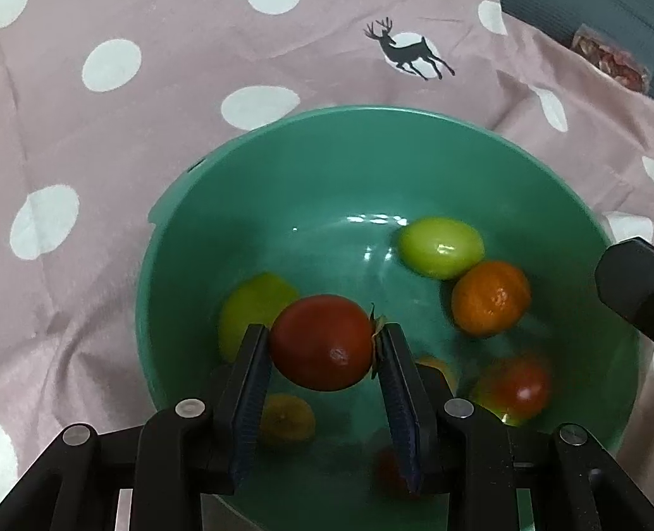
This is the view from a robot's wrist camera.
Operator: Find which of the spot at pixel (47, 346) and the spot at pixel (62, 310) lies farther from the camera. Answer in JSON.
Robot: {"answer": "spot at pixel (62, 310)"}
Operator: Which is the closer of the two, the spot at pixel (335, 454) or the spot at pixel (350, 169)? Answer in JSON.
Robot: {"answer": "spot at pixel (335, 454)"}
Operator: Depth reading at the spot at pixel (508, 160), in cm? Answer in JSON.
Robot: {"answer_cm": 19}
